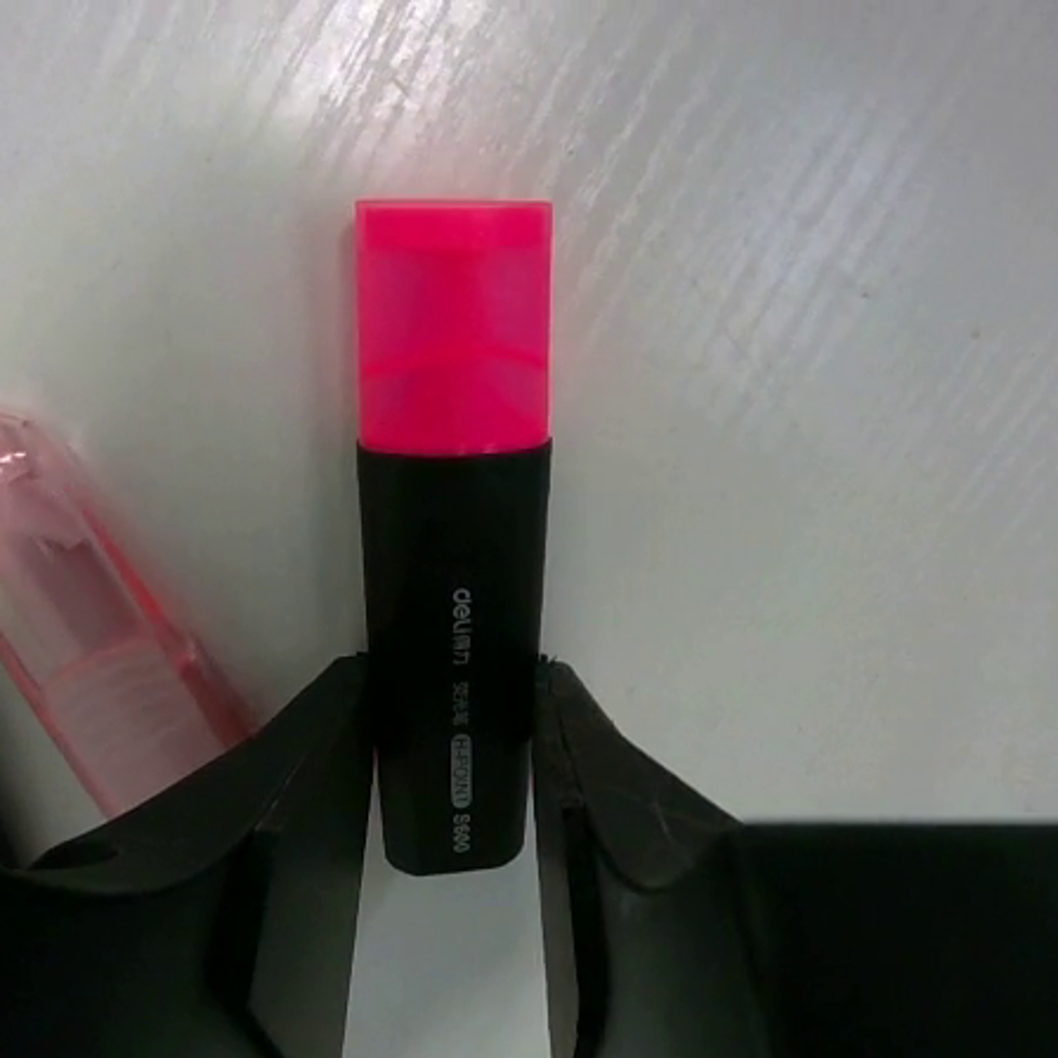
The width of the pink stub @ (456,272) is 2.5 centimeters.
